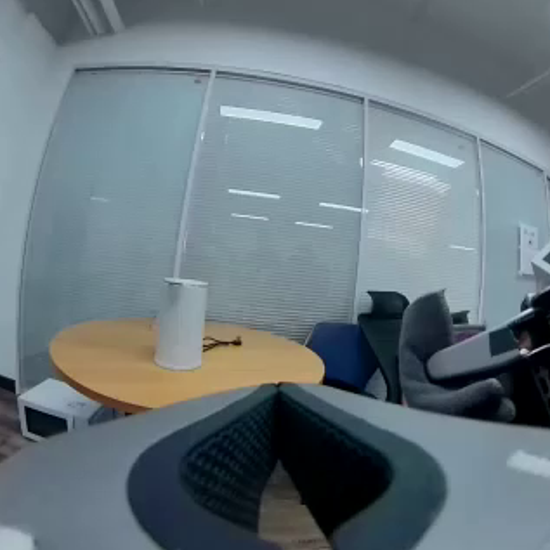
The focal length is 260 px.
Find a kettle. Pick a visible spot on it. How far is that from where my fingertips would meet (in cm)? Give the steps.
Where the fingertips would meet: at (301, 379), depth ≈ 11.0 cm
Kettle: at (183, 323), depth ≈ 70.0 cm
Ahead = object depth - fingertip depth = 70.0 - 11.0 = 59.0 cm
Right of the fingertips ≈ -29.1 cm
Down from the fingertips ≈ 12.8 cm
Total distance = √(ahead² + right² + down²) = √(59.0² + (-29.1)² + 12.8²) = 67.0 cm
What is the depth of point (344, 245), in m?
1.594
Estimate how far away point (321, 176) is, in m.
1.590
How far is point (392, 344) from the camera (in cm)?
134.0
